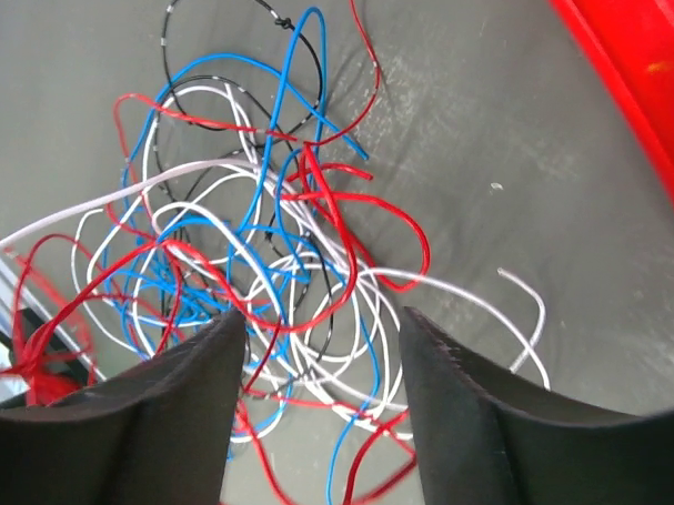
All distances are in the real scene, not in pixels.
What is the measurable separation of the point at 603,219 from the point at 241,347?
0.439 feet

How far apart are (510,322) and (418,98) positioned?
10.0 centimetres

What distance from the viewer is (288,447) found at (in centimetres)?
25.8

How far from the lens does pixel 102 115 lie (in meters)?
0.28

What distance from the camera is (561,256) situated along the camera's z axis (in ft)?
0.54

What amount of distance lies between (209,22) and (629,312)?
0.23m

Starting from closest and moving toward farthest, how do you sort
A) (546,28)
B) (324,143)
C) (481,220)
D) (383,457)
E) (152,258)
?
1. (546,28)
2. (481,220)
3. (324,143)
4. (383,457)
5. (152,258)

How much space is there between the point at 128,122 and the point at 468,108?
205mm

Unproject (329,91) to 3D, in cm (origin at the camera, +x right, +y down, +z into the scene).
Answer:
(-0.3, -7.3, 19.7)

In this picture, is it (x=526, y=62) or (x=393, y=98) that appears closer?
(x=526, y=62)

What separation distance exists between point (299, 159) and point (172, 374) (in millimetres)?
140

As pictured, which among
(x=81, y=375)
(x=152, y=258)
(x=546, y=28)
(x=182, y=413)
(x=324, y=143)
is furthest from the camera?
(x=81, y=375)

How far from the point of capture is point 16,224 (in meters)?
0.36

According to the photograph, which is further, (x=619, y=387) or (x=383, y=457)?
(x=383, y=457)

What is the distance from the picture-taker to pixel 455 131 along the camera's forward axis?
0.17 metres

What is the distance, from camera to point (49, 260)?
347mm

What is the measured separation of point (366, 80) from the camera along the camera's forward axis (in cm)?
18.8

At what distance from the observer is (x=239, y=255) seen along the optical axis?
0.24 metres

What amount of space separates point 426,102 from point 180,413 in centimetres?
14.9

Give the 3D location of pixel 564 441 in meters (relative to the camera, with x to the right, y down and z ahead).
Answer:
(0.024, 0.020, 0.045)

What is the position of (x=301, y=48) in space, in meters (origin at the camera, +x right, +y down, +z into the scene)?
(-0.016, -0.094, 0.199)

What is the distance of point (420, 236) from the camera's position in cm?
17.7

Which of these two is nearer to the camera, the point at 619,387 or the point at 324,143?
the point at 619,387
